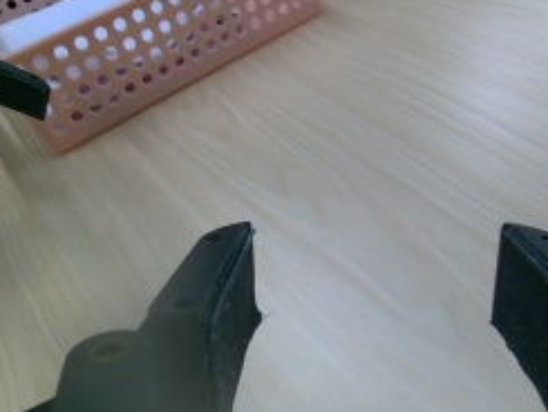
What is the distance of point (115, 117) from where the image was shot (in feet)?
1.337

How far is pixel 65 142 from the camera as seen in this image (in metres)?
0.395

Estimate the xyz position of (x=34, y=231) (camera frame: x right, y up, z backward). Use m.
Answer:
(-0.157, -0.018, -0.343)

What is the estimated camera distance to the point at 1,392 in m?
0.259

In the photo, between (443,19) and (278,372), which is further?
(443,19)

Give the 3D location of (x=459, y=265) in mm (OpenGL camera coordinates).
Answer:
(95, -30, -237)

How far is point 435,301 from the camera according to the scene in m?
0.227

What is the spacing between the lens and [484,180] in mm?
272

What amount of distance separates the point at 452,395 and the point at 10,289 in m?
0.262

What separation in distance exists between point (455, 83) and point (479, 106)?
32mm

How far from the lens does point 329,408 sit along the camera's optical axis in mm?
206

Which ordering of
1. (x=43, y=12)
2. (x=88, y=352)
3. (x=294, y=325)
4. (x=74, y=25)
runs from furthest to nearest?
(x=43, y=12) → (x=74, y=25) → (x=294, y=325) → (x=88, y=352)

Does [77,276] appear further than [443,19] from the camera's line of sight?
No

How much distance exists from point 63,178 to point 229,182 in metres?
0.135

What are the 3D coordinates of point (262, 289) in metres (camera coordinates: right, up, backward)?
(-0.005, -0.045, -0.259)

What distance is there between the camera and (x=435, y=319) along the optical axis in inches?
8.69

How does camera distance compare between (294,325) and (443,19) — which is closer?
(294,325)

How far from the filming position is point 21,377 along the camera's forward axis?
262mm

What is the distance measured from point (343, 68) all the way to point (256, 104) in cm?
7.6

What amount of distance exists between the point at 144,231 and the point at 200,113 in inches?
4.83

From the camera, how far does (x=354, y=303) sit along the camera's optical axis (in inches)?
9.39

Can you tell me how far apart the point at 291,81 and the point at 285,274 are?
19.0cm

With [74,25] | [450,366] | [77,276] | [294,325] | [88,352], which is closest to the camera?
[88,352]
